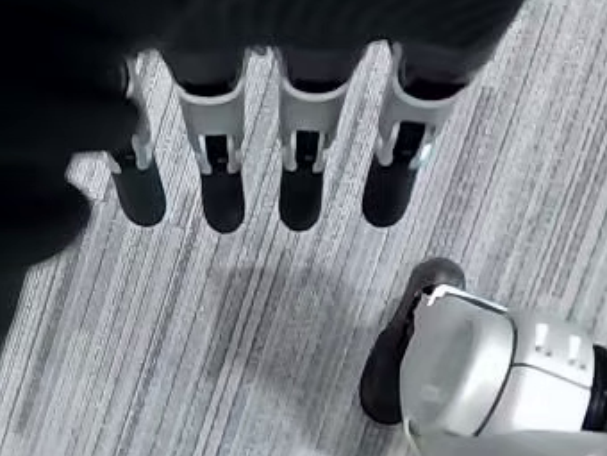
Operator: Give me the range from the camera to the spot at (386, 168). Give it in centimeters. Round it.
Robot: about 19 centimeters
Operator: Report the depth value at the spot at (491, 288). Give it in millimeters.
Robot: about 590 millimeters
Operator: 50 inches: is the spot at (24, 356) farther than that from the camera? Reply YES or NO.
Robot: NO
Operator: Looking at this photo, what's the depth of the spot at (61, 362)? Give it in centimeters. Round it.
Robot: about 53 centimeters
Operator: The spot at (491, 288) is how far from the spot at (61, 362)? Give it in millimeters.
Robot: about 440 millimeters
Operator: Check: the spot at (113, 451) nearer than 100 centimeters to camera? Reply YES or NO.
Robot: YES
